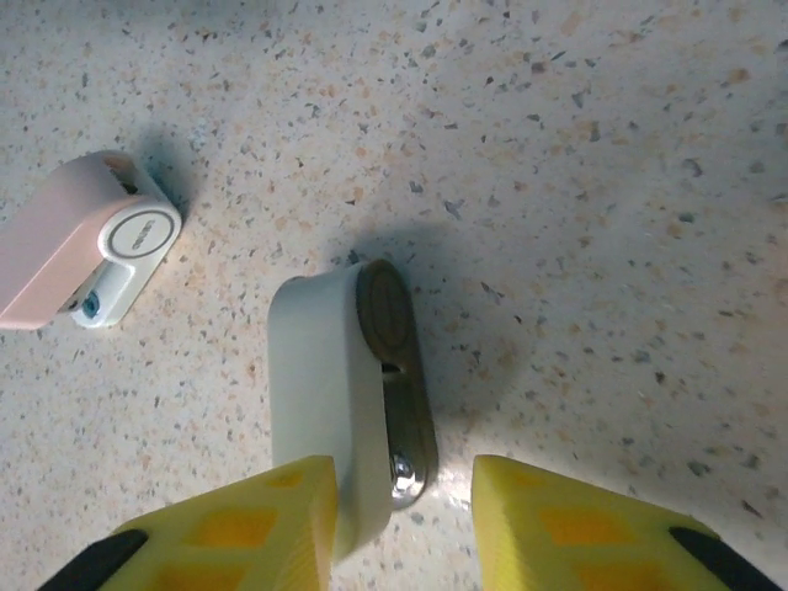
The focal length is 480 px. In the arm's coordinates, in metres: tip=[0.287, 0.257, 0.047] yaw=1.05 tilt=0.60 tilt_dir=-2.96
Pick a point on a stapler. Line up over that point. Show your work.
Stapler: at (83, 246)
Where the gripper would land: (460, 430)
Gap right in the picture ≈ -0.107 m
Gap up in the picture ≈ 0.052 m
Picture right, in the arm's axes = (cos(yaw), sin(yaw)) = (cos(1.05), sin(1.05)) = (0.498, 0.867)
Picture up, in the arm's axes = (-sin(yaw), cos(yaw)) = (-0.867, 0.498)
Move = gap right * picture right + gap up * picture up = -0.107 * (0.498, 0.867) + 0.052 * (-0.867, 0.498) = (-0.098, -0.067) m
Target = tip + move = (0.287, 0.257) + (-0.098, -0.067) = (0.189, 0.190) m
Distance to move = sqrt((-0.098)^2 + (-0.067)^2) = 0.119 m
Lined up before moving (within 0.02 m)? 0.119 >= 0.02, so no
